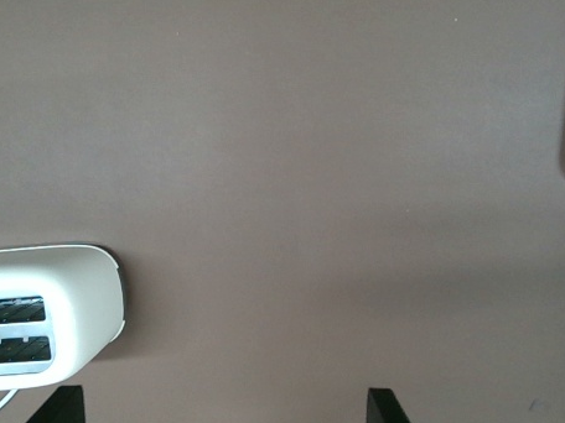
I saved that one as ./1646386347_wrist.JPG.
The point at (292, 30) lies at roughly 61.5 centimeters from the camera.
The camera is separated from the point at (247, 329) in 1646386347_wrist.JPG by 63.3 centimeters.
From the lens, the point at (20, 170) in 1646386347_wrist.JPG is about 61.5 centimeters away.
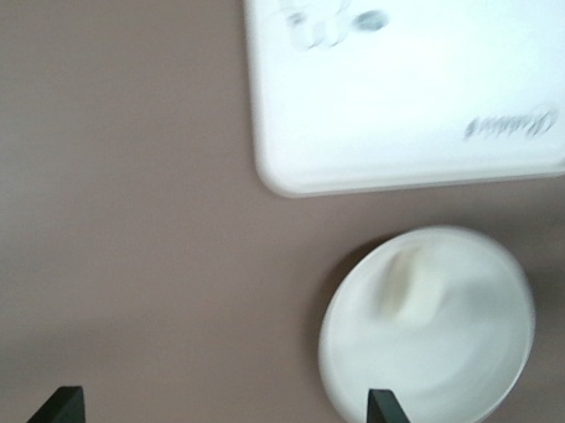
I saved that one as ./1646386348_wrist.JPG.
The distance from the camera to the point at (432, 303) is 44.6 centimeters.
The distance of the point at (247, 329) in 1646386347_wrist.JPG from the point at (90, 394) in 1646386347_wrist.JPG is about 23.5 centimeters.
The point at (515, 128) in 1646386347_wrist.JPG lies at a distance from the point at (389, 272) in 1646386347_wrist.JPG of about 24.3 centimeters.
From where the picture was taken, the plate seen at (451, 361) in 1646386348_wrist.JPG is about 45.5 centimeters away.
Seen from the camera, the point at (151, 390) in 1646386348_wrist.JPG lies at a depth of 41.8 centimeters.
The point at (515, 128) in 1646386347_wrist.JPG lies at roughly 62.9 centimeters from the camera.
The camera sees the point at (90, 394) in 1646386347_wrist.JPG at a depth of 63.2 centimeters.
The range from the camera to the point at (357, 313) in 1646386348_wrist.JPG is 43.4 centimeters.
